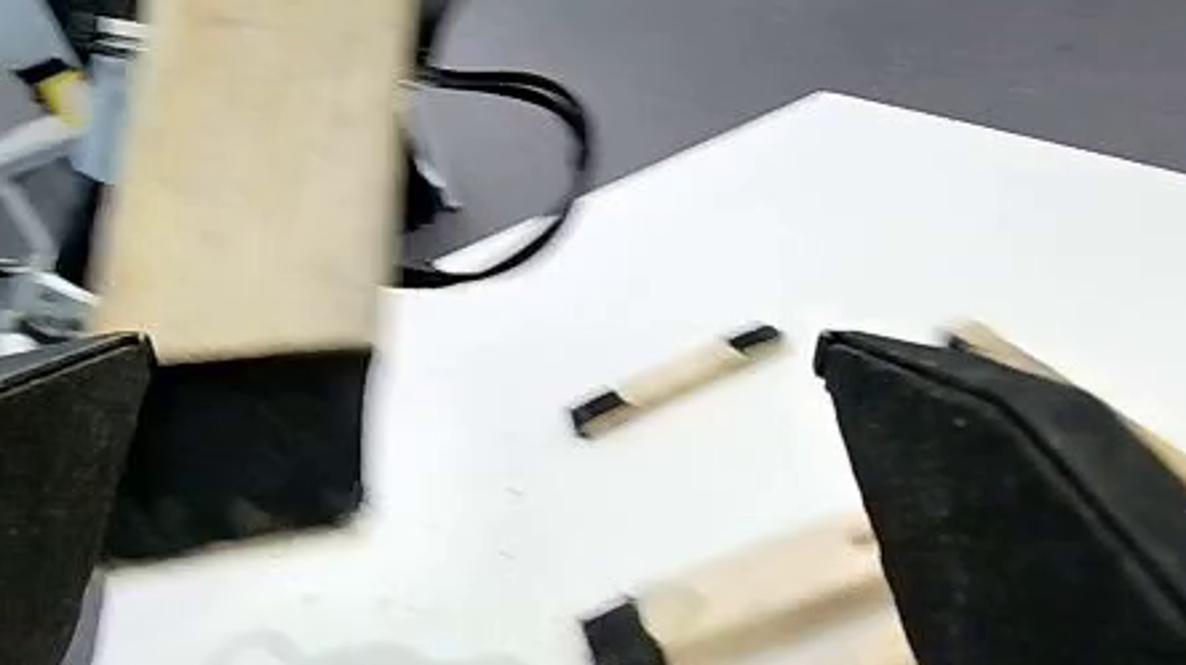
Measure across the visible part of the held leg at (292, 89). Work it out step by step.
Physical size ≈ 4.5 cm
Endpoints: (138, 75), (393, 99)
Size in pixels = sqrt((393 - 138)^2 + (99 - 75)^2) = 256 px
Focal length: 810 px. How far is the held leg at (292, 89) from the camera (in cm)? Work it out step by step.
Distance = focal length * physical size / size in pixels = 810 * 4.5 / 256 = 14.2 cm
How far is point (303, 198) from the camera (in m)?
0.14
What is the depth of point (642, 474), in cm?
44.4
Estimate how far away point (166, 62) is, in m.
0.15
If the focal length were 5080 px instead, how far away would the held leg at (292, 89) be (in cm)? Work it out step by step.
Distance = focal length * physical size / size in pixels = 5080 * 4.5 / 256 = 89.3 cm
